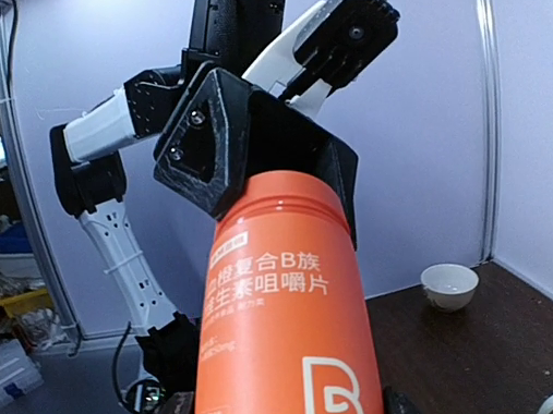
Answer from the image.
Operator: Between the spot at pixel 104,305 and the spot at pixel 171,153, how far is it in centimeters?
Robot: 65.8
Operator: Straight-line distance, the spot at pixel 45,9 to the spot at pixel 465,160 in centimeters?
Robot: 93.9
Operator: Tell me if the spot at pixel 465,160 is farther away than the spot at pixel 89,218. (Y/N)
Robot: Y.
Operator: Which is closer: the spot at pixel 431,264, the spot at pixel 104,305?
Robot: spot at pixel 104,305
Operator: How big is the depth gap between the spot at pixel 45,9 and the spot at pixel 171,153 in centimeters?
Robot: 34.7
